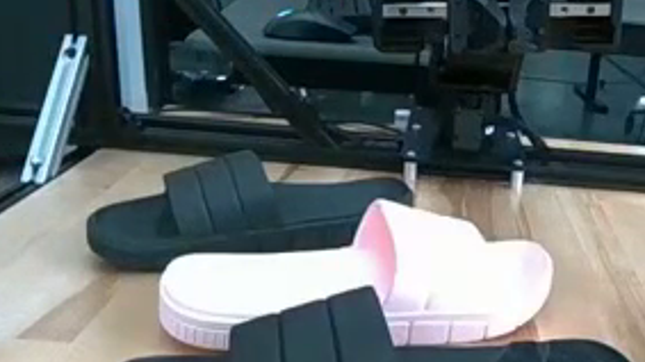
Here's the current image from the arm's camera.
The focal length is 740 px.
depth order point <470, 322> vs point <172, 187> - farther: point <172, 187>
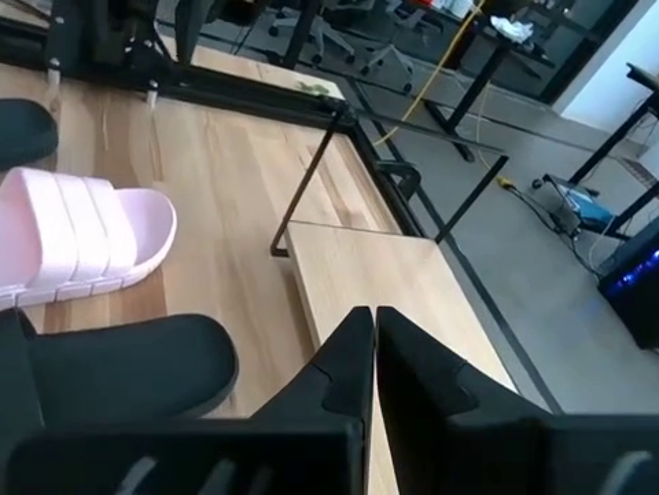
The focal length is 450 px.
depth order point <478, 237> vs point <77, 380> - farther: point <478, 237>
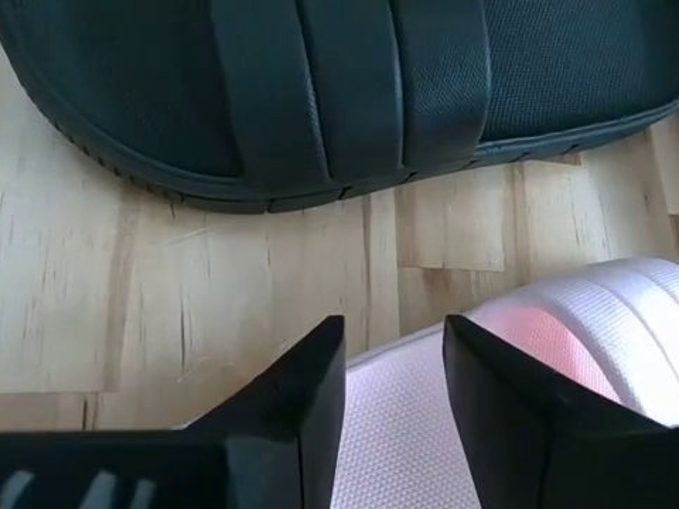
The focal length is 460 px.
depth order point <327, 176> vs point <599, 489> - farther: point <327, 176>
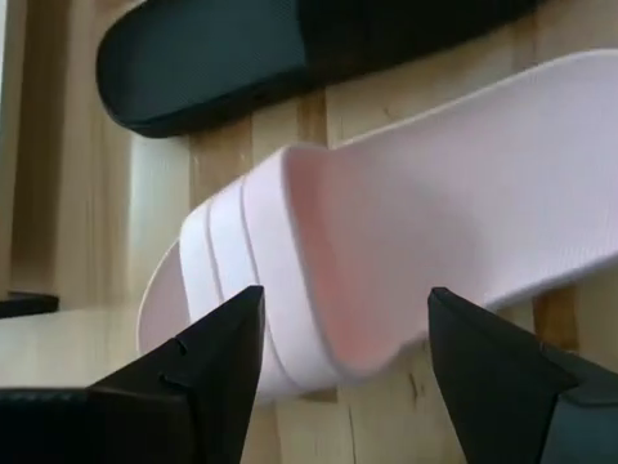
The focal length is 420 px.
depth order point <309, 395> vs point <77, 87> - farther: point <77, 87>
